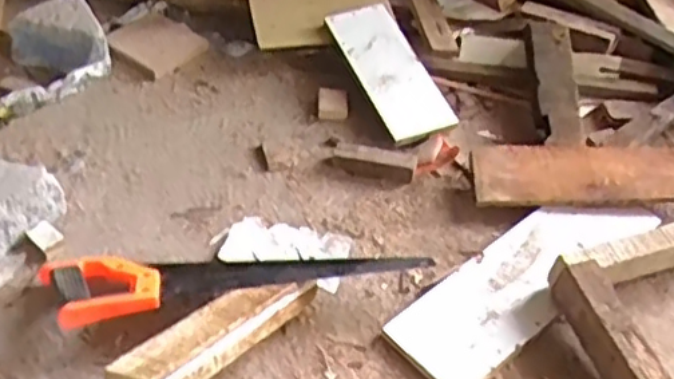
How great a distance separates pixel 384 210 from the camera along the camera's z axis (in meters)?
1.02

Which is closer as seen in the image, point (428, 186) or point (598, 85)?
point (428, 186)

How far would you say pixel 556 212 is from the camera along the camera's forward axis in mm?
1000

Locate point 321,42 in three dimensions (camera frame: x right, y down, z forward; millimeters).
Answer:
(-24, -228, 1214)

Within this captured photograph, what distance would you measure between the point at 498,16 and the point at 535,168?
30.4cm

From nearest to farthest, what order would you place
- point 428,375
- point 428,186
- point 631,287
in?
1. point 428,375
2. point 631,287
3. point 428,186

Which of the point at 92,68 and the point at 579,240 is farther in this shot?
the point at 92,68

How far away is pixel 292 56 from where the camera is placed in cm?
122.3

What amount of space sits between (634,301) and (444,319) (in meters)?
0.24

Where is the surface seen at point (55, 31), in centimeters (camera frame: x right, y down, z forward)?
(-41.4, -23.2, 116.7)

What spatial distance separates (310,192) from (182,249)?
188mm

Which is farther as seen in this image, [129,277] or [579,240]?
[579,240]

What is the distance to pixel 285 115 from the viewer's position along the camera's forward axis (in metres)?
1.14

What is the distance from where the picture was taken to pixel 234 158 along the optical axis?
107.9cm

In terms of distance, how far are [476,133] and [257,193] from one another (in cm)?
33.0

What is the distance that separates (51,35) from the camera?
1170 millimetres

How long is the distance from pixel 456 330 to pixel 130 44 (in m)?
0.69

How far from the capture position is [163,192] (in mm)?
1024

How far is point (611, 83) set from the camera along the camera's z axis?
1183 millimetres

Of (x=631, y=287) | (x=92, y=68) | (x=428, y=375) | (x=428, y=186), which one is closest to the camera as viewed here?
(x=428, y=375)

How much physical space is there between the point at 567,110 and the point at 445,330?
409 mm

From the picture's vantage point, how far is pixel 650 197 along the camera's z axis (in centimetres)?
102.9

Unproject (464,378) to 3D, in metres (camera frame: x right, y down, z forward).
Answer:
(0.137, 0.203, 0.841)
